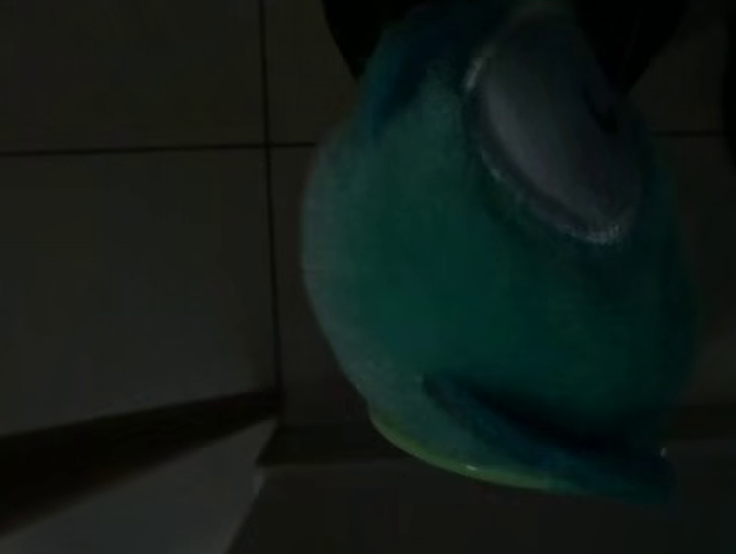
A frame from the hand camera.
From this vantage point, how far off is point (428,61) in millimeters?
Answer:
63 millimetres
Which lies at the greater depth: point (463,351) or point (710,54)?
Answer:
point (710,54)
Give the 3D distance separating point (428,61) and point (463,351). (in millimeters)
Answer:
28 millimetres
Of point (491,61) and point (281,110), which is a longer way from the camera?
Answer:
point (281,110)
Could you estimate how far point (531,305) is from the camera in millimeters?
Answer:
64 millimetres
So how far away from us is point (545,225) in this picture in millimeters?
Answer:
63 millimetres
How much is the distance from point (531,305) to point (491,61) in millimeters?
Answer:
23 millimetres
